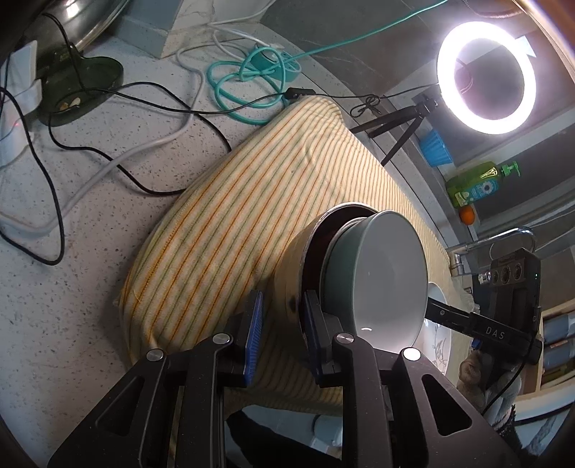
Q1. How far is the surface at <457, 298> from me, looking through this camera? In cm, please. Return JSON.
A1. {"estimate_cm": 44.9}

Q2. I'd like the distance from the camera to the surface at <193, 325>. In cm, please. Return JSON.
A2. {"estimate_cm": 12.9}

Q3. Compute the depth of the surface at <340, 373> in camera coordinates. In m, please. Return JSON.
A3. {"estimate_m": 0.067}

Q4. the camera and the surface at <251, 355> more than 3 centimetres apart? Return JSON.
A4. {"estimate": true}

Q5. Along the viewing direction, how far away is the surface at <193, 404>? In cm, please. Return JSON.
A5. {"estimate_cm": 4.6}

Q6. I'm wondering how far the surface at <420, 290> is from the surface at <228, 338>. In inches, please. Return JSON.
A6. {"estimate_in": 5.7}

